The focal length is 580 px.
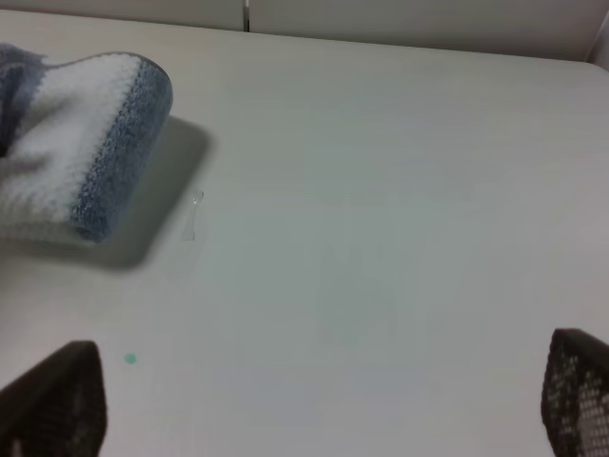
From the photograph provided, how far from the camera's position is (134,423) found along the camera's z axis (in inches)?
14.51

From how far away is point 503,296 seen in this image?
44.7 cm

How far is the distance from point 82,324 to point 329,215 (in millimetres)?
212

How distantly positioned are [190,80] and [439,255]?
317 millimetres

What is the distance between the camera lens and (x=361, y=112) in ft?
1.941

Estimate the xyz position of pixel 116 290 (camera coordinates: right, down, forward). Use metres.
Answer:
(-0.140, 0.046, 0.429)

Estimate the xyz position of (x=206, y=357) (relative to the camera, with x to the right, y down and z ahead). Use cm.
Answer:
(-6.9, 9.0, 40.3)

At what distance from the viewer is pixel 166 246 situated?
0.460 metres

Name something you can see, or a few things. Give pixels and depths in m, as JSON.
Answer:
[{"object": "towel", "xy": [86, 143], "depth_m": 0.432}]

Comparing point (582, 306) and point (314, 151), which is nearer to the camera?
point (582, 306)

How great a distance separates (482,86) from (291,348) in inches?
15.25

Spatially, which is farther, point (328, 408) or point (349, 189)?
point (349, 189)

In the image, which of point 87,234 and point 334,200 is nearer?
point 87,234

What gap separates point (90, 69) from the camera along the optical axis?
0.491 m

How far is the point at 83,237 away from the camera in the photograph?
1.420ft

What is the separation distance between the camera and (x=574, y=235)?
1.620 feet

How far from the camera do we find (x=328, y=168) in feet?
1.751

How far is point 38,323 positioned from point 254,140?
25.1 centimetres
